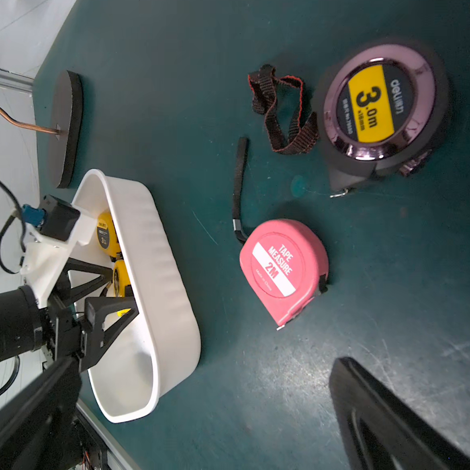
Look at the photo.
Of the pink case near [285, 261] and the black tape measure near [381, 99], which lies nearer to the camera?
The black tape measure, by the look of it.
